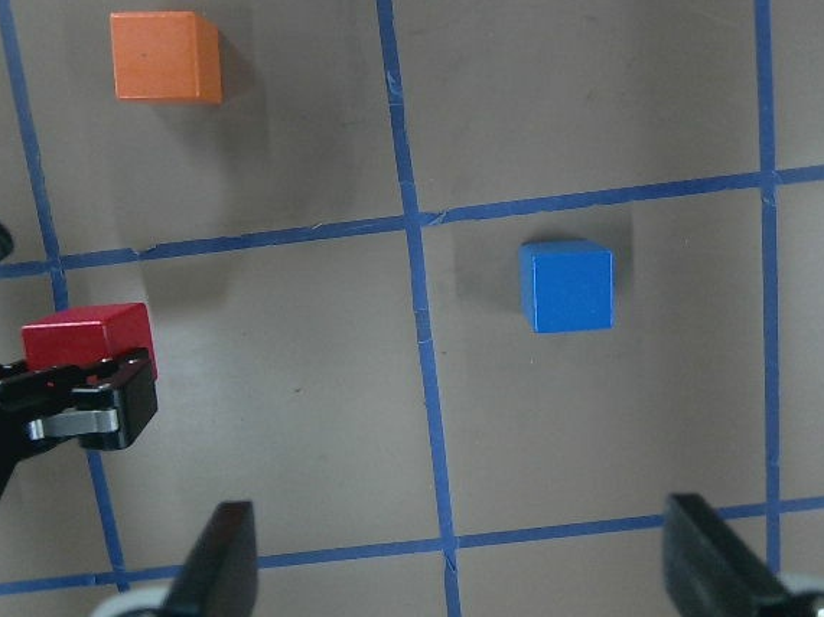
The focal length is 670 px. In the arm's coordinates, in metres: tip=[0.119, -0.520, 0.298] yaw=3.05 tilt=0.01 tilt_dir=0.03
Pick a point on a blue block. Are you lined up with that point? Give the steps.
Blue block: at (567, 277)
Where the gripper would land: (428, 305)
Gap right in the image ~ 0.083 m
Gap up in the image ~ 0.025 m
Image right, in the arm's axes = (cos(yaw), sin(yaw)) = (cos(3.05), sin(3.05)) = (-0.996, 0.091)
Image up, in the arm's axes = (-sin(yaw), cos(yaw)) = (-0.091, -0.996)
Move = gap right * image right + gap up * image up = 0.083 * (-0.996, 0.091) + 0.025 * (-0.091, -0.996) = (-0.085, -0.017) m
Target = tip + move = (0.119, -0.520) + (-0.085, -0.017) = (0.034, -0.537) m
Length of the move = sqrt((-0.085)**2 + (-0.017)**2) = 0.087 m
Lined up (within 0.02 m)? 0.087 >= 0.02, so no
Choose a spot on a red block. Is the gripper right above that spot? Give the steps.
Red block: at (80, 335)
Where the gripper would land: (428, 305)
Gap right in the image ~ -0.189 m
Gap up in the image ~ 0.006 m, ignoring height (the point only appears below the landing spot because of the viewpoint)
Image right, in the arm's axes = (cos(yaw), sin(yaw)) = (cos(3.05), sin(3.05)) = (-0.996, 0.091)
Image up, in the arm's axes = (-sin(yaw), cos(yaw)) = (-0.091, -0.996)
Move = gap right * image right + gap up * image up = -0.189 * (-0.996, 0.091) + 0.006 * (-0.091, -0.996) = (0.188, -0.023) m
Target = tip + move = (0.119, -0.520) + (0.188, -0.023) = (0.307, -0.543) m
Length of the move = sqrt(0.188**2 + (-0.023)**2) = 0.189 m
Lined up (within 0.02 m)? 0.189 >= 0.02, so no
